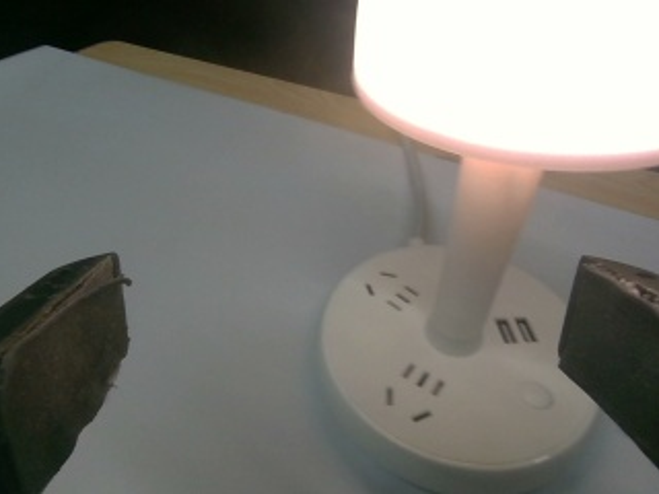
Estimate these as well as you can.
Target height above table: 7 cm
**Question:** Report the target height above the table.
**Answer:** The target height above the table is 7 cm.

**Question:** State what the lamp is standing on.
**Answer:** The lamp is standing on a white surface.

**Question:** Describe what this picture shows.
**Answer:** A lit white lamp with power sockets and USB ports in its base stands on a pale surface, with two dark gripper jaws at the sides of the view.

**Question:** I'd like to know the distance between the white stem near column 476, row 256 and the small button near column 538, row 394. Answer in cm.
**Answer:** roughly 6.6 cm

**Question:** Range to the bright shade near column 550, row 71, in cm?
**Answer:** Somewhere near 9.7 cm.

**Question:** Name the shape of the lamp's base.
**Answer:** Round, like a disc

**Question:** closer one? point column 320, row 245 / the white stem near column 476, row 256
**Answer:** The white stem near column 476, row 256 is nearer.

